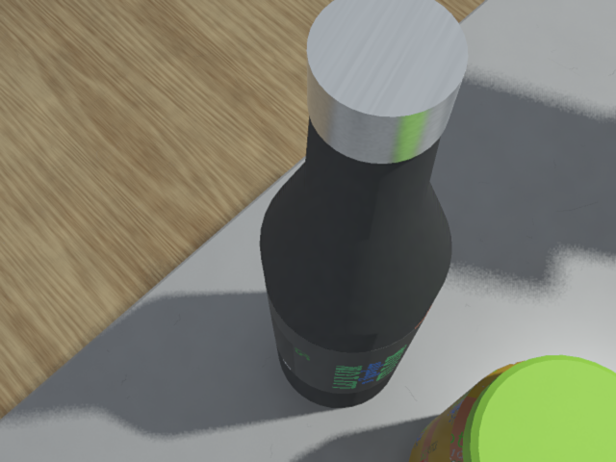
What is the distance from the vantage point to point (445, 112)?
128 mm

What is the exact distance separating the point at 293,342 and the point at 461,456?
0.07 metres

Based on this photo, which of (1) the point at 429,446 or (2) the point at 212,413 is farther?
(2) the point at 212,413

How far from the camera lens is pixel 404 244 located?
17.6cm

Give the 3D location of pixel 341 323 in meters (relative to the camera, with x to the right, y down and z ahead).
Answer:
(0.010, 0.027, 0.197)

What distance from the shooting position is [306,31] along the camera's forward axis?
3.869 feet

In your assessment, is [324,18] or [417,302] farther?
[417,302]

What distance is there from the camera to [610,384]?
20.5 cm

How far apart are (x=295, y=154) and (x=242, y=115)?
0.11 m

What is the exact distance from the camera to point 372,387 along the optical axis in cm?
29.2

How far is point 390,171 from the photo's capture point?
5.54 inches

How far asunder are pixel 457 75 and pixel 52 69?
114.8 cm

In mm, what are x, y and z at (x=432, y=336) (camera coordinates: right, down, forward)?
(62, 53, 341)

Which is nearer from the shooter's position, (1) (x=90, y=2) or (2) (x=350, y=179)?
(2) (x=350, y=179)

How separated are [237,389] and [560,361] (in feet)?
0.56

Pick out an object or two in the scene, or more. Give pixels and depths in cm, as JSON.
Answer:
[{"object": "bottle", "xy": [363, 198], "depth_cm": 15.1}]

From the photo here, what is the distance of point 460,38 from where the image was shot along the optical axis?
5.01 inches

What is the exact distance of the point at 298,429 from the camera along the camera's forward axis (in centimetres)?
32.3
